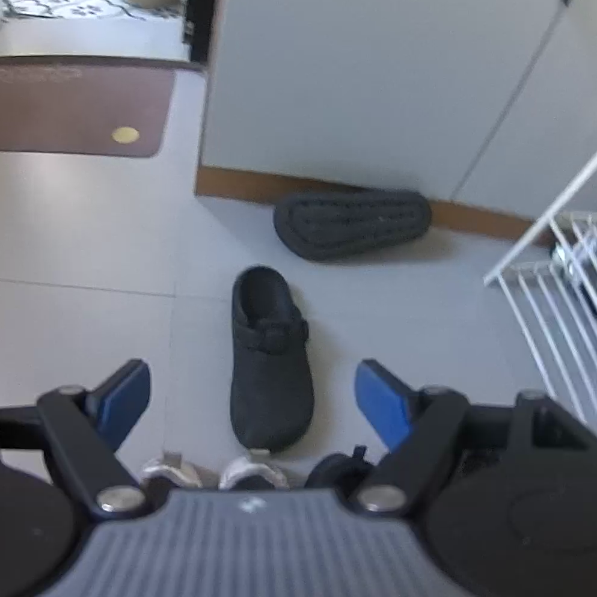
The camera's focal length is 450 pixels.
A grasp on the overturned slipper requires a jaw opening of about 0.12 m.
